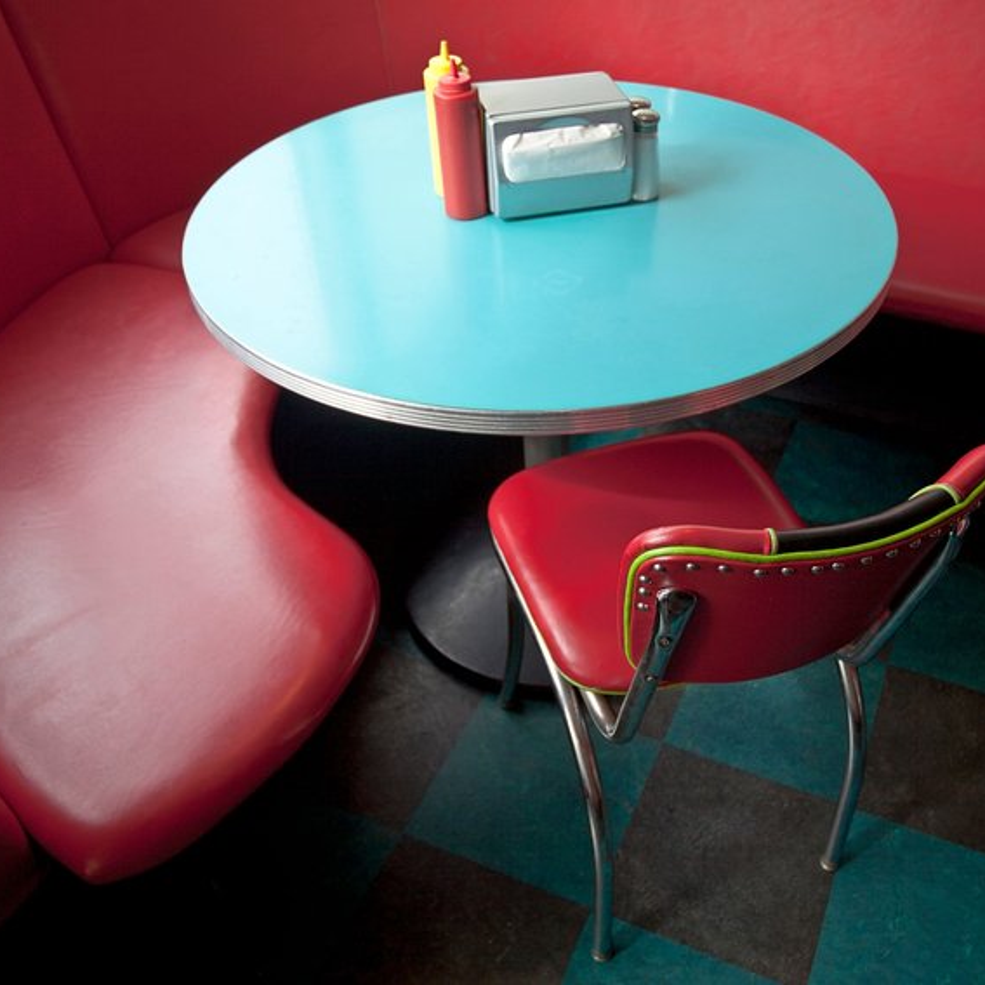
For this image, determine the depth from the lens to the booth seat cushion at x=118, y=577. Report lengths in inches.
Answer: That's 56.2 inches.
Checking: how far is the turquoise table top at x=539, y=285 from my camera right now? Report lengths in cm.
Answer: Around 136.8 centimetres.
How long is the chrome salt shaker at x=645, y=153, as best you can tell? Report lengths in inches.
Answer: 4.6 inches.
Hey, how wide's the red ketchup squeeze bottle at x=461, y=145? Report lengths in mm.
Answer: That'd be about 52 millimetres.
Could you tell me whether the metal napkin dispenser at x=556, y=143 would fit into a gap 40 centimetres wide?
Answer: Yes
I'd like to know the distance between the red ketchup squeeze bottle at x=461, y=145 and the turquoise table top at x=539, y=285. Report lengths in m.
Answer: That's roughly 0.211 metres.
